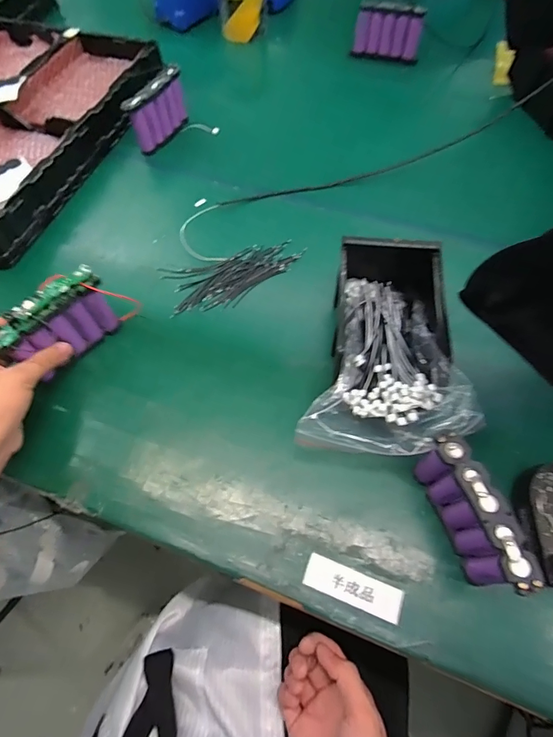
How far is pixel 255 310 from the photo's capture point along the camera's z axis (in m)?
0.495

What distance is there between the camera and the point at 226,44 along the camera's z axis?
801 mm

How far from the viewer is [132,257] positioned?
53.4 cm

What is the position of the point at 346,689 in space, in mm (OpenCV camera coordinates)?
(57, 264, 349)

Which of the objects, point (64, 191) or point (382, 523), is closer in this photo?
point (382, 523)

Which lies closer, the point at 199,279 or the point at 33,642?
the point at 199,279

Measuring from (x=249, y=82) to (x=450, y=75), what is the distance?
364mm

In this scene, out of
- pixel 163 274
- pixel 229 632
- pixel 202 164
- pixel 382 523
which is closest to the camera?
pixel 382 523

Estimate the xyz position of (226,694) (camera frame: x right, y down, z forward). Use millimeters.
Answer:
(-51, 326, 420)

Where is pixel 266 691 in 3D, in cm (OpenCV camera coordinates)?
(-1.1, 32.0, 41.7)

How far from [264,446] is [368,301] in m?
0.198

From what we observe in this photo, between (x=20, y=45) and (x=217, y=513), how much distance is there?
37.62 inches

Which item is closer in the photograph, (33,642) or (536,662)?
(536,662)

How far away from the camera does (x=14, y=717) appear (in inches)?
39.23

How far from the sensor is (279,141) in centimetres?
68.3

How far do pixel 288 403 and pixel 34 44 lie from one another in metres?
0.862

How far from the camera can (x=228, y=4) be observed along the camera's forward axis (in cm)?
73.8

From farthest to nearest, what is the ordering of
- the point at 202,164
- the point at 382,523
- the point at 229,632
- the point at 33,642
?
the point at 33,642 → the point at 202,164 → the point at 229,632 → the point at 382,523

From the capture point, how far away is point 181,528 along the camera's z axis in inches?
15.07

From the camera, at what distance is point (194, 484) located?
399 millimetres

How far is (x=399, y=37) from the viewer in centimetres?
71.9

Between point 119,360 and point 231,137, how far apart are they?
43.3 centimetres

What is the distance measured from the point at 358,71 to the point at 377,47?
0.156ft
